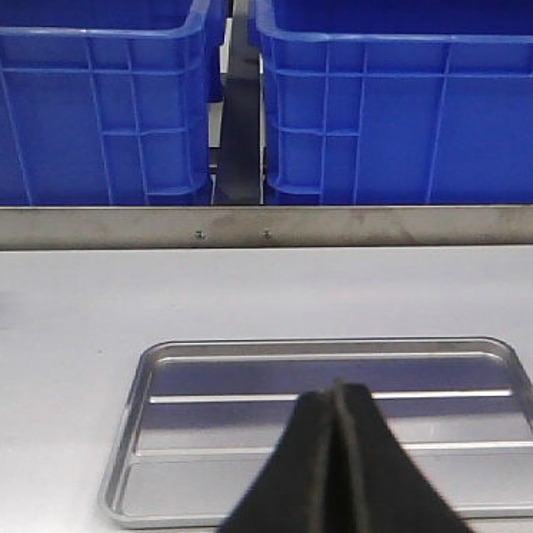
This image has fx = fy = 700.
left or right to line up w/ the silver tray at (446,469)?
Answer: Right.
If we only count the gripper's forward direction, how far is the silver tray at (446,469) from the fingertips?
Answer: 207 mm.
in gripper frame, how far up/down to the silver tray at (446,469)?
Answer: Down: 165 mm.
